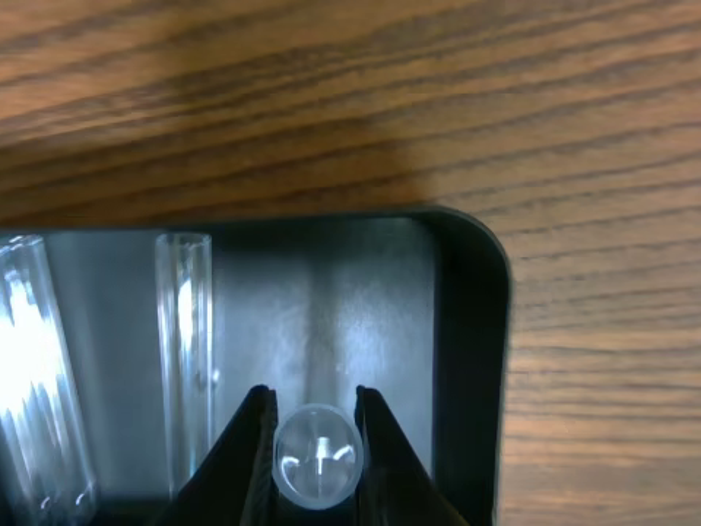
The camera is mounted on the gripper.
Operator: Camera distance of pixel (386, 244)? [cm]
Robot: roughly 16.0 centimetres
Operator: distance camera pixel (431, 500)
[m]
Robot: roughly 0.064 metres
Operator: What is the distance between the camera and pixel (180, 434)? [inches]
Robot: roughly 7.0 inches
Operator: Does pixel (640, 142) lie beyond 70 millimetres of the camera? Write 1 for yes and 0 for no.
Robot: 1
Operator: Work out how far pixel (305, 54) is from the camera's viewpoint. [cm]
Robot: roughly 14.6 centimetres
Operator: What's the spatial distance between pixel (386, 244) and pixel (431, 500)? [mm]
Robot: roughly 103 millimetres
